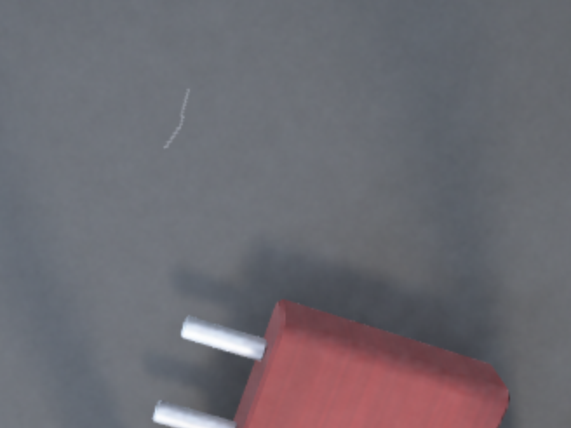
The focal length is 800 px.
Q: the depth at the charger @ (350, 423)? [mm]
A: Estimated at 150 mm.
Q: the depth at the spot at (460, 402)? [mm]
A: Estimated at 150 mm.
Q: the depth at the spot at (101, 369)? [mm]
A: Estimated at 164 mm.
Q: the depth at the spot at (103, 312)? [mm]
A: Estimated at 161 mm.
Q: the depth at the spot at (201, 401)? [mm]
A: Estimated at 166 mm.
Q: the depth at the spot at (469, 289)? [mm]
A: Estimated at 163 mm.
